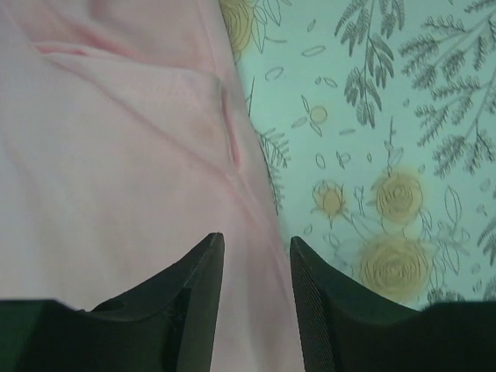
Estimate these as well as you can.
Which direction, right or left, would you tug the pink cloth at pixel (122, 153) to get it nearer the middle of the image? right
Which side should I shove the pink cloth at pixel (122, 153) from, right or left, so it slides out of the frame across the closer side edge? right
